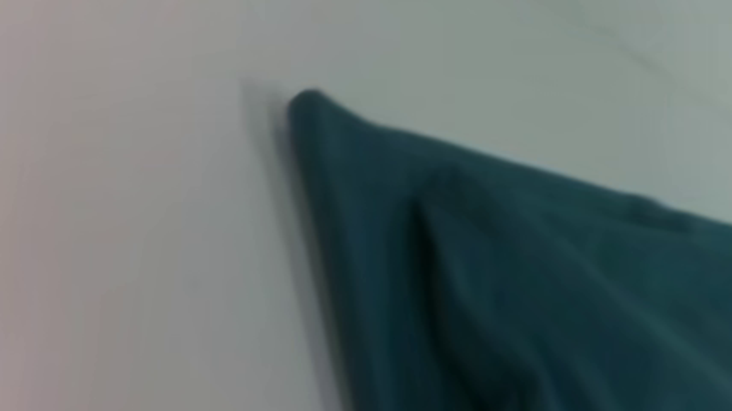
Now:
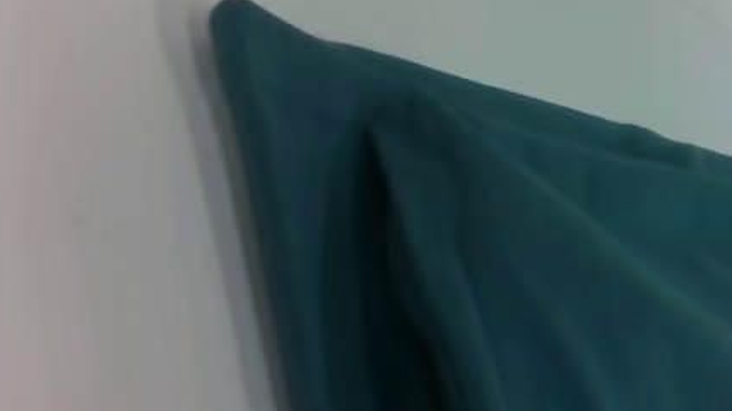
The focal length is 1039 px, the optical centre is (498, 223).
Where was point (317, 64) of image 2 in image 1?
[375, 146]
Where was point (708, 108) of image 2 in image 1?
[703, 178]
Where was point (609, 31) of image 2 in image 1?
[615, 109]
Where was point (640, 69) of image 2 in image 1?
[642, 143]
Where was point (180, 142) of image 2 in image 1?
[267, 216]
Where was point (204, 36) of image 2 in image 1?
[283, 124]
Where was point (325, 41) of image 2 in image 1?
[381, 126]
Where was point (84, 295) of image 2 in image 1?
[200, 347]
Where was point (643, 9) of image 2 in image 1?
[644, 88]
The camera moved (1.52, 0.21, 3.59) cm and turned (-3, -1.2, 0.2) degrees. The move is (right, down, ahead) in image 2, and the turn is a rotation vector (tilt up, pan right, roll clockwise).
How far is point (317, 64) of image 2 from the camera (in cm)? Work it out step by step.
In image 1: (375, 146)
Lens distortion: small
Corrected for the turn = (375, 146) rotated by (3, 1.2, -0.2) degrees = (396, 92)
Disparity in x = 396 - 317 = 79 px
Pixels from centre = 396 - 498 = -102 px
Depth = (focal length * move right - pixels from centre * move ahead) / disparity = (1039 * 1.52 - (-102) * 3.59) / 79 = (1579.28 - (-366.18)) / 79 = 1945.46 / 79 = 24.6 cm
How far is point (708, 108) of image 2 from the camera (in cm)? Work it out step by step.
In image 1: (703, 178)
Lens distortion: small
Corrected for the turn = (703, 178) rotated by (3, 1.2, -0.2) degrees = (726, 122)
Disparity in x = 726 - 708 = 18 px
Pixels from centre = 726 - 498 = 228 px
Depth = (focal length * move right - pixels from centre * move ahead) / disparity = (1039 * 1.52 - 228 * 3.59) / 18 = (1579.28 - 818.52) / 18 = 760.76 / 18 = 42.3 cm
